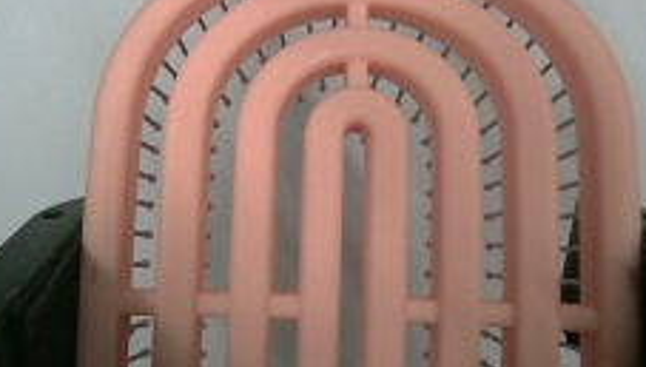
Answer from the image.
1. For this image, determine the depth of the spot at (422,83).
Roughly 79 millimetres.
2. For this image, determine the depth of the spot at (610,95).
Roughly 79 millimetres.
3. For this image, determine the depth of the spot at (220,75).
Roughly 81 millimetres.
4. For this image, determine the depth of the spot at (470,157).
Roughly 77 millimetres.
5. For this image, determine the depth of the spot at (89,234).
Roughly 79 millimetres.
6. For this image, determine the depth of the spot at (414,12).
Roughly 82 millimetres.
